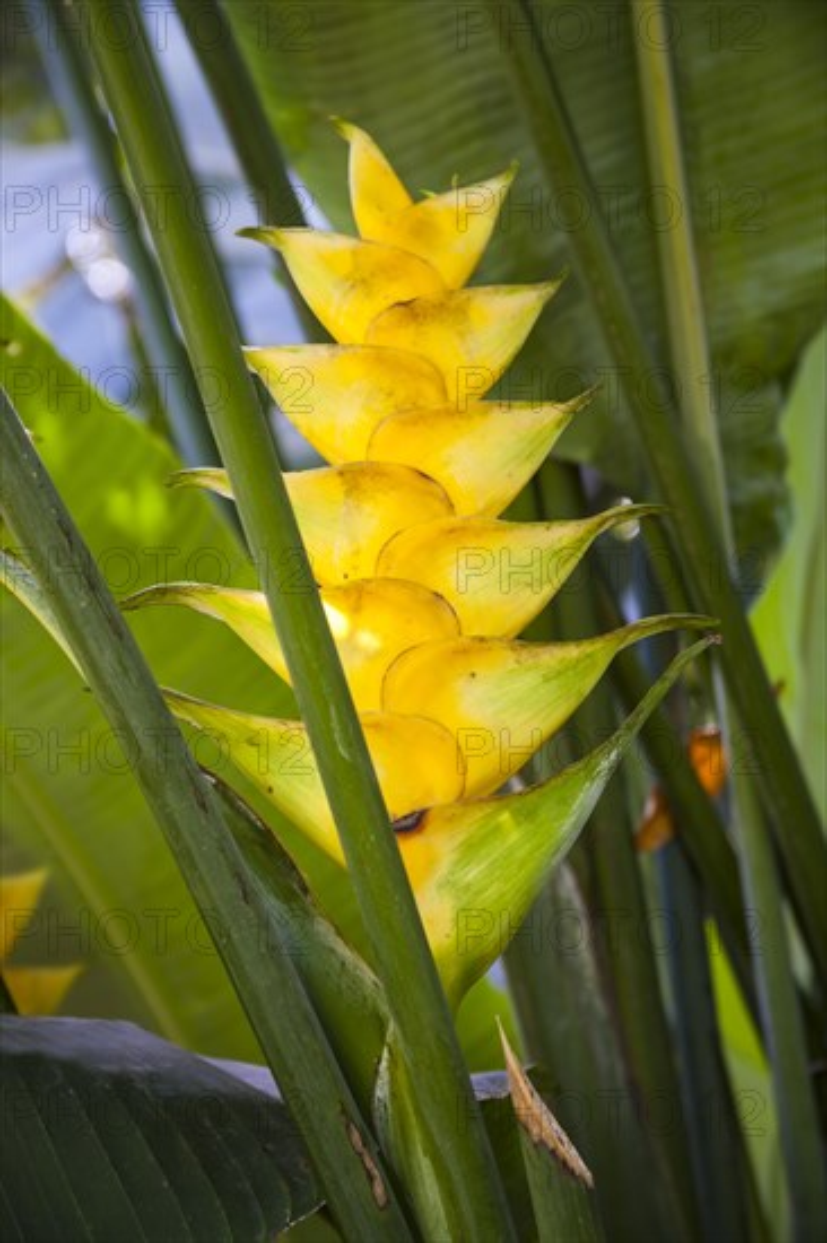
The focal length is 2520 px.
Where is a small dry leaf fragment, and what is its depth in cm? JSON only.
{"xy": [541, 1119], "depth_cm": 68.5}
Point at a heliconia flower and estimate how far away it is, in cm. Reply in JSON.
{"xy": [423, 563], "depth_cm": 73.2}
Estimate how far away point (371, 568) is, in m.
0.739
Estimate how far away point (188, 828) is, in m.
0.653
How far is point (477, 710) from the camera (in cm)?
71.7
